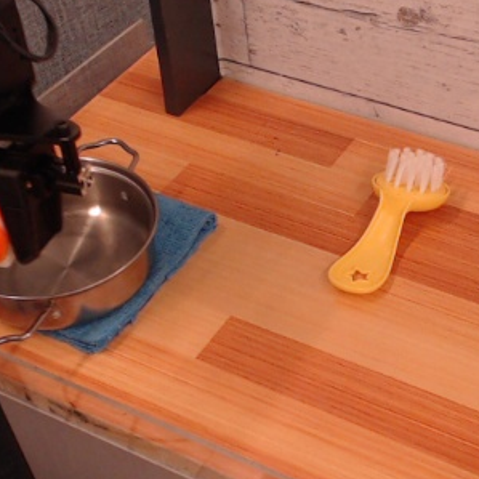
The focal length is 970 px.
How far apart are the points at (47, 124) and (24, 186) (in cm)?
2.7
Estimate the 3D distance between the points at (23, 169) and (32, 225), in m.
0.027
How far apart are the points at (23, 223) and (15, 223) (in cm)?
0.4
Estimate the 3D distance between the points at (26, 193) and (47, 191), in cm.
1.4
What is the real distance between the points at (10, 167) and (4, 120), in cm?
1.8
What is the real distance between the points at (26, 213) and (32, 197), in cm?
0.8
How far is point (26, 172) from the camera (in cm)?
39.0
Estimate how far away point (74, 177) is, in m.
0.392
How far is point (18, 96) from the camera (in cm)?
40.1
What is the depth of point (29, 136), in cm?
38.0
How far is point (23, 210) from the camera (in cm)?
39.9
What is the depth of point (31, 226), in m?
0.406
